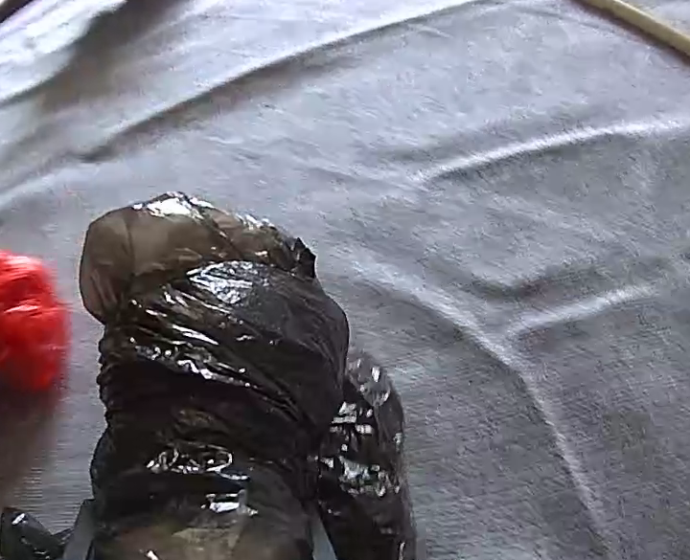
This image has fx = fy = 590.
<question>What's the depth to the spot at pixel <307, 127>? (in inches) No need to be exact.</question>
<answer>9 in.</answer>
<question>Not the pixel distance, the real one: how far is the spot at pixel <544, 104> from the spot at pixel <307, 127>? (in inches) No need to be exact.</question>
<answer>4 in.</answer>
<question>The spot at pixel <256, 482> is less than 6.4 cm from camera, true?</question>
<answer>Nope.</answer>
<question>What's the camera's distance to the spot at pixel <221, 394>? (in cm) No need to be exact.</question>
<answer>10 cm.</answer>
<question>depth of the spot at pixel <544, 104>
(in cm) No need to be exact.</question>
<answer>21 cm.</answer>
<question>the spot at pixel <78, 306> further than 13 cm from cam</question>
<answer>Yep.</answer>
